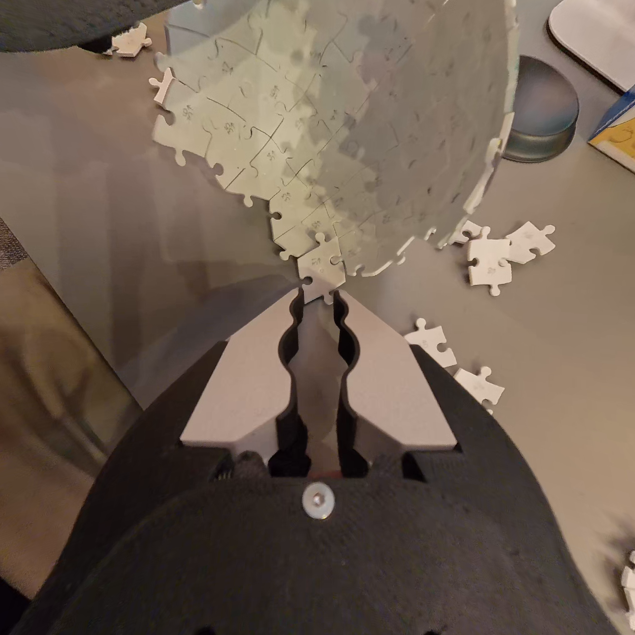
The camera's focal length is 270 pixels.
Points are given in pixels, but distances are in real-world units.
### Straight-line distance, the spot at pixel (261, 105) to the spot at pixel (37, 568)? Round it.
About 24 cm, straight-line.

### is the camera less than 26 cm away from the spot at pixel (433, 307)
Yes

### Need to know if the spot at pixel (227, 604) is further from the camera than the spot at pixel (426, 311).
No

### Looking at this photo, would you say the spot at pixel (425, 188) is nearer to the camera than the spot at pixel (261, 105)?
Yes

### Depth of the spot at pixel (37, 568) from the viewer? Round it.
Depth: 12 cm.

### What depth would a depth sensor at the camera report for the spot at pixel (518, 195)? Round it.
18 cm or so.

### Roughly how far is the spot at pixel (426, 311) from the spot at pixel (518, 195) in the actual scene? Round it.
roughly 11 cm

